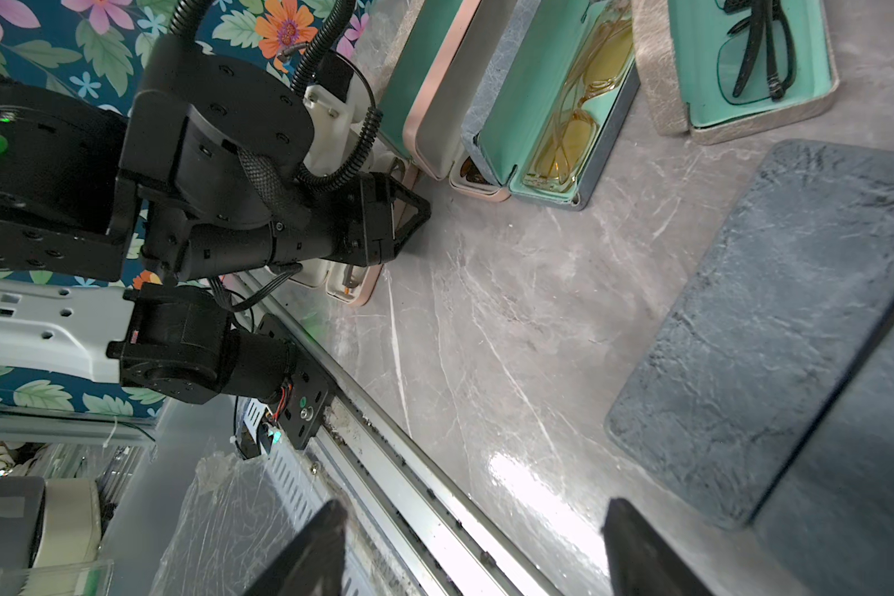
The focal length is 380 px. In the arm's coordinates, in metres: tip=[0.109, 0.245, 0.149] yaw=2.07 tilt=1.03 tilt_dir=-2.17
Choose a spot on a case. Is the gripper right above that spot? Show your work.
Case: pixel (678, 110)
Where the gripper would land: (625, 503)
Offset right in the picture: about 0.069 m
Offset up in the picture: about 0.185 m
Picture right, in the arm's axes = (cos(yaw), sin(yaw)) = (cos(2.07), sin(2.07)) = (-0.479, 0.878)
Picture up, in the arm's axes = (-sin(yaw), cos(yaw)) = (-0.878, -0.479)
Move = offset right * picture right + offset up * picture up = 0.069 * (-0.479, 0.878) + 0.185 * (-0.878, -0.479) = (-0.195, -0.028) m
Goal = tip + move = (0.109, 0.245) + (-0.195, -0.028) = (-0.086, 0.217) m
Distance to move = sqrt((-0.195)^2 + (-0.028)^2) = 0.197 m
Lined up (within 0.02 m)? 0.197 >= 0.02, so no
